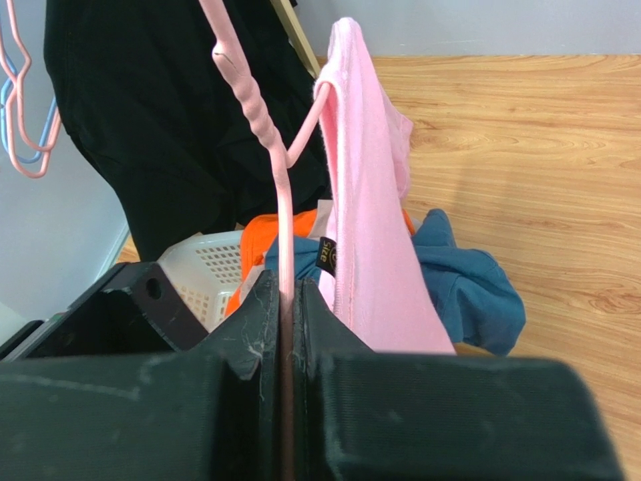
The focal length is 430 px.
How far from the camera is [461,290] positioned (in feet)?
1.265

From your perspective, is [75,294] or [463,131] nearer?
[463,131]

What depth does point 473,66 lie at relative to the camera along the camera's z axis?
65.5 centimetres

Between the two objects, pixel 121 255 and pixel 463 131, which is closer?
pixel 463 131

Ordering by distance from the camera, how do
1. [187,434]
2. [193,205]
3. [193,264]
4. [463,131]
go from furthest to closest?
[463,131] → [193,264] → [193,205] → [187,434]

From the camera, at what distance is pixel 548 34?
593 mm

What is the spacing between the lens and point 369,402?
0.032 meters

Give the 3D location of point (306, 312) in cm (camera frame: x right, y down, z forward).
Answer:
(-0.4, 1.8, 10.9)

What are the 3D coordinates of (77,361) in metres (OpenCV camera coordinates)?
(-0.020, 0.010, 0.033)

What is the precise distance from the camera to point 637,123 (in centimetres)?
54.0

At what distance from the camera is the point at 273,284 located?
13.3 centimetres

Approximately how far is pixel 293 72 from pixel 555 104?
0.371 metres

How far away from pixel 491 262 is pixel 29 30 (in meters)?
0.704

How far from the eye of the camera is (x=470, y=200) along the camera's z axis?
566mm

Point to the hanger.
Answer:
(257, 111)

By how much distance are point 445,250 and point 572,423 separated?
393 millimetres

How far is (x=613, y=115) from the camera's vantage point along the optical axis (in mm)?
553

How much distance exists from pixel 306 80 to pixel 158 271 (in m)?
0.581
